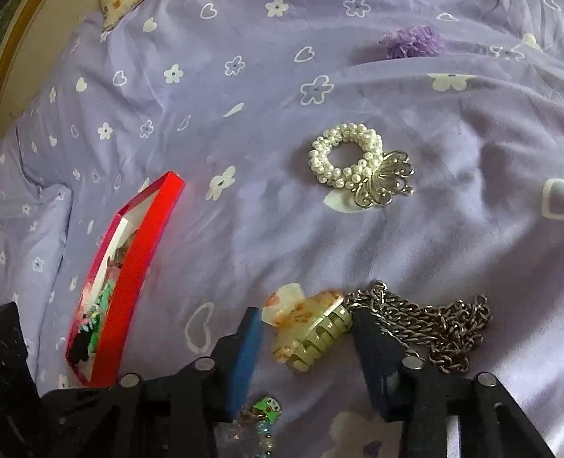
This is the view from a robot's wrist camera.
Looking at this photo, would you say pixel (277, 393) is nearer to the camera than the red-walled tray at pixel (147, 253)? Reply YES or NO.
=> YES
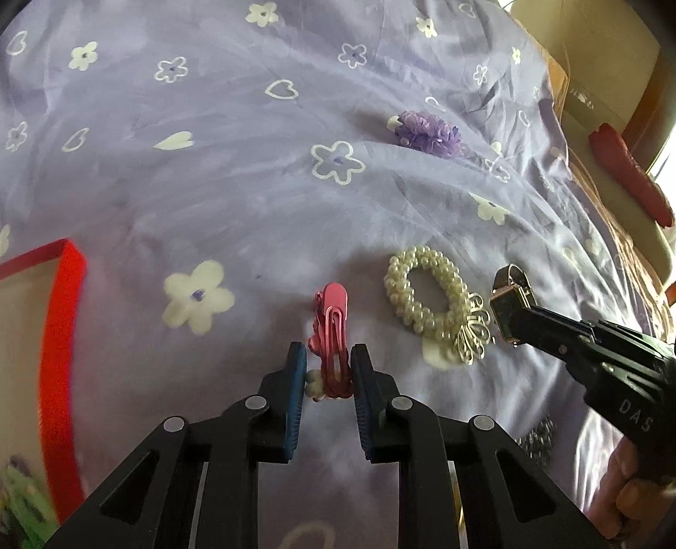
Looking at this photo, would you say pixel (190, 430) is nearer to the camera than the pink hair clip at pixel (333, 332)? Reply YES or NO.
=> YES
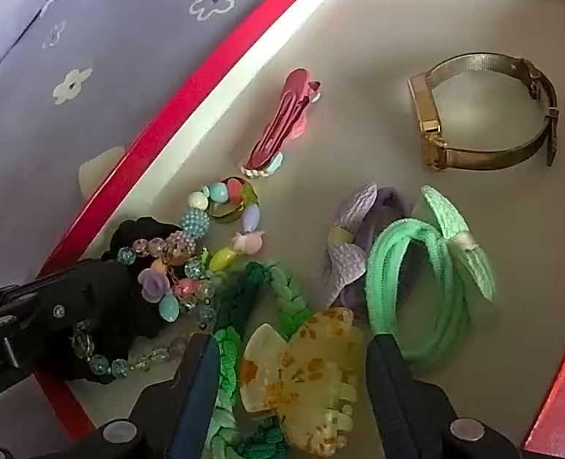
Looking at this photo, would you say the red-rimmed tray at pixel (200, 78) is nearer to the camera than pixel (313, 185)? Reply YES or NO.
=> NO
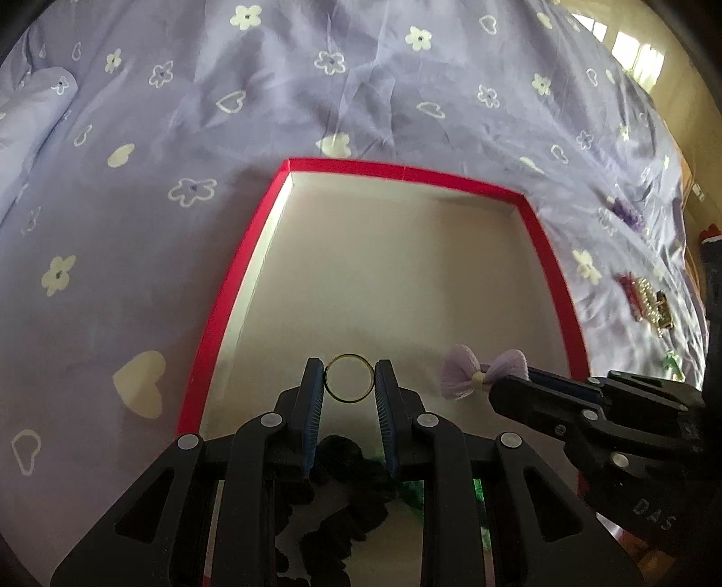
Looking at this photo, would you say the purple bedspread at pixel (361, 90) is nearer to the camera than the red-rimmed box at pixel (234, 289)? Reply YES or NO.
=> NO
